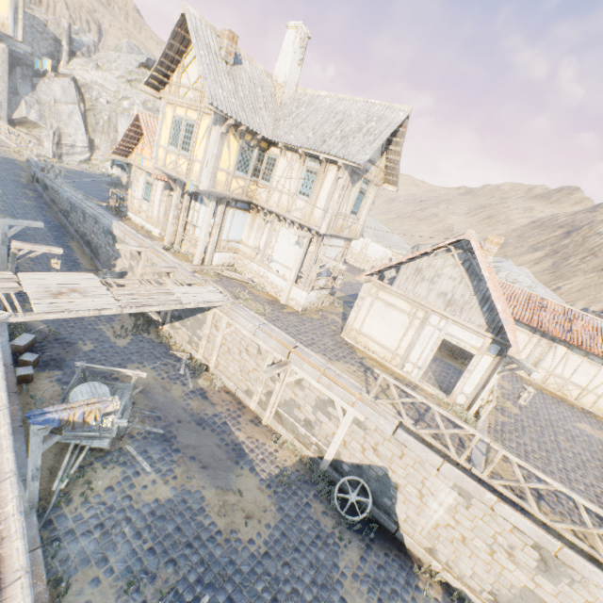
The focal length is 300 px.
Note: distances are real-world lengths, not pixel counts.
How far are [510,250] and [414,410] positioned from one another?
6783 cm

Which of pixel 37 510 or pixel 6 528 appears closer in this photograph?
pixel 6 528

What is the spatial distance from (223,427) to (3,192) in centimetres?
2302

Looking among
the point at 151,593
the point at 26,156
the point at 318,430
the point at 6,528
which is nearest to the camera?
the point at 6,528

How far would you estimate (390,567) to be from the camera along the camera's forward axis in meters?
8.59

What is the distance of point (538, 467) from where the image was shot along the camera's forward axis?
32.0ft

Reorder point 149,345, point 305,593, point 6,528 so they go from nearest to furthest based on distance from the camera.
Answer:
1. point 6,528
2. point 305,593
3. point 149,345

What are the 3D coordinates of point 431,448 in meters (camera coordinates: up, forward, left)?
(-4.27, 8.78, -3.80)

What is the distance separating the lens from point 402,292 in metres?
12.1

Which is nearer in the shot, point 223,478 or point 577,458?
point 223,478

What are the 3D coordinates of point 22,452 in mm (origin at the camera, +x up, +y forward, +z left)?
(-3842, 7660, 7098)

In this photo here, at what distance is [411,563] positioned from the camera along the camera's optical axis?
888cm

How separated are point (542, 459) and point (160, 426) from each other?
42.7 ft

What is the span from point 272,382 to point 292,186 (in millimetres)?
8879

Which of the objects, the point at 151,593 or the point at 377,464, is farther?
the point at 377,464

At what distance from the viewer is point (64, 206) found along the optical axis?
817 inches

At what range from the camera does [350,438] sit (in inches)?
398

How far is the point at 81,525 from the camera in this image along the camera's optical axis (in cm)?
705

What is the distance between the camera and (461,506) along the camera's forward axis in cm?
838

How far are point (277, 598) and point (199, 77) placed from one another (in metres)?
17.4

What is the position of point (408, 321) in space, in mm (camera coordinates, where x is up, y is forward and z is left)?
(-819, 12195, -4326)

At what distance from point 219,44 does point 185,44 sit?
54.1 inches

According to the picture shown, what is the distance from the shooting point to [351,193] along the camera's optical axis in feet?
45.3
